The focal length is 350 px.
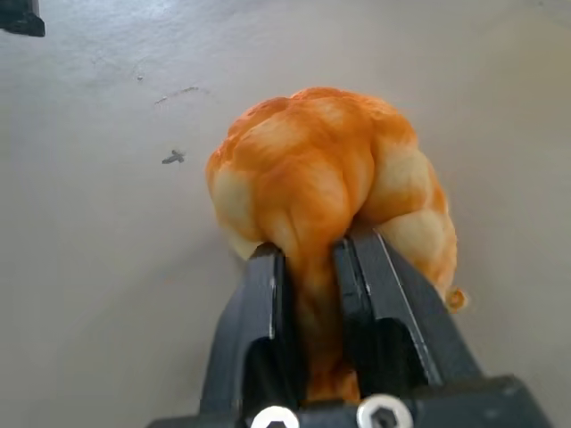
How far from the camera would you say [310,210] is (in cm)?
7.7

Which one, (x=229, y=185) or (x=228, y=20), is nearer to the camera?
(x=229, y=185)

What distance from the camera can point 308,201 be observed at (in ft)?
0.253

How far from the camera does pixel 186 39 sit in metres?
0.198

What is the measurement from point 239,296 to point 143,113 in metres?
0.133

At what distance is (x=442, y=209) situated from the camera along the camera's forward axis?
98 millimetres

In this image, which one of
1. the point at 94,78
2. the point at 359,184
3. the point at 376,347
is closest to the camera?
the point at 376,347

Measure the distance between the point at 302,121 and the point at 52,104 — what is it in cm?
15.1

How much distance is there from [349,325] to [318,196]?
0.092 feet

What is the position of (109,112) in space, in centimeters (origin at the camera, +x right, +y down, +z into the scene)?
(-8.3, -4.9, 17.2)

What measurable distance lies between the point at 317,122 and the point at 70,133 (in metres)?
0.134

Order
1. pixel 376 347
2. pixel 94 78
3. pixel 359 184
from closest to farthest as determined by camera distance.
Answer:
pixel 376 347 < pixel 359 184 < pixel 94 78

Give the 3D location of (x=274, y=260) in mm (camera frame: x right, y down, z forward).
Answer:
(-1, 11, 78)

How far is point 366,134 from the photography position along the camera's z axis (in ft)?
0.298

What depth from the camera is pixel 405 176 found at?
91 millimetres

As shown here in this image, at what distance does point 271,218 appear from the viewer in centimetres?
8.2

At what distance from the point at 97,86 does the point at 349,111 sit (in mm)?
149

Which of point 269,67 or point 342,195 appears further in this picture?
point 269,67

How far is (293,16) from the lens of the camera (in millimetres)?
209

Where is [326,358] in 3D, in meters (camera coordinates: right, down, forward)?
(0.010, 0.032, 0.076)

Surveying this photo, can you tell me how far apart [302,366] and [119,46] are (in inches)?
7.82

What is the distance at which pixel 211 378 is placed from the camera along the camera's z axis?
0.198ft

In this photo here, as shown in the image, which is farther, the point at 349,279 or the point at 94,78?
the point at 94,78
